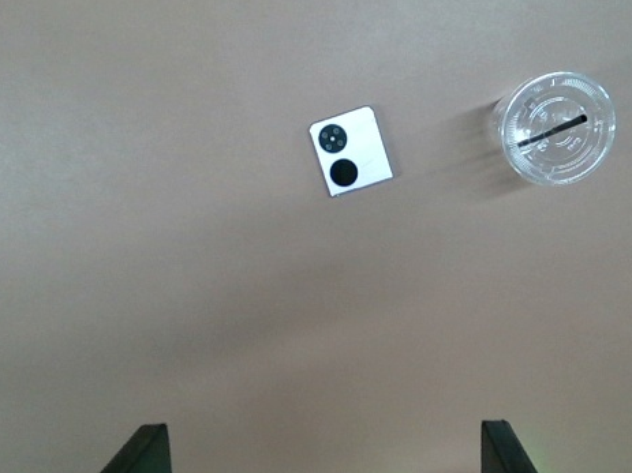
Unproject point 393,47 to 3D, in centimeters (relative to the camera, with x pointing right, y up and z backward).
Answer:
(8.5, 20.6, -56.7)

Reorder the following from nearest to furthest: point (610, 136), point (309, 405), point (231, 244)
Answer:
1. point (610, 136)
2. point (231, 244)
3. point (309, 405)

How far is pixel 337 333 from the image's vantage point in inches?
25.99

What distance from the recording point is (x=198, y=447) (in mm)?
726

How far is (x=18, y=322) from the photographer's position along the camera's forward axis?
70.3 cm

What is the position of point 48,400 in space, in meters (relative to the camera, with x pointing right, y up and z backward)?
(-0.355, -0.218, -0.730)

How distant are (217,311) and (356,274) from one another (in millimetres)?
181

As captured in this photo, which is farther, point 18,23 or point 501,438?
point 18,23

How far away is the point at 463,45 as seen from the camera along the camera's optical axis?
558 millimetres

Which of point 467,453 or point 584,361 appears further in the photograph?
point 467,453

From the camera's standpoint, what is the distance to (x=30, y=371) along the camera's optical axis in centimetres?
72.1

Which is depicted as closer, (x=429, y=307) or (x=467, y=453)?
(x=429, y=307)

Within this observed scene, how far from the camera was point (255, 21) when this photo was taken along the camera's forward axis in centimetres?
57.7

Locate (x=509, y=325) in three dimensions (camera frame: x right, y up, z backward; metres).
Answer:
(0.239, -0.109, -0.633)

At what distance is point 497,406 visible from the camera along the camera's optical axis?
66.3 cm

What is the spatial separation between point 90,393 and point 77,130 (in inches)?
13.49

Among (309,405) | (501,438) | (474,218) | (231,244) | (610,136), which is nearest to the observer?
(501,438)

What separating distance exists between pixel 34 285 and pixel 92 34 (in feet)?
1.032

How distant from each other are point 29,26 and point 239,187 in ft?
0.940

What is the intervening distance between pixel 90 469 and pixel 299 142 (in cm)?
54.1

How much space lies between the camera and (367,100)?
585 mm

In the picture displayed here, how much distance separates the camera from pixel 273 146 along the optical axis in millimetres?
610

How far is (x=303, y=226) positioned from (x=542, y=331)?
12.63 inches
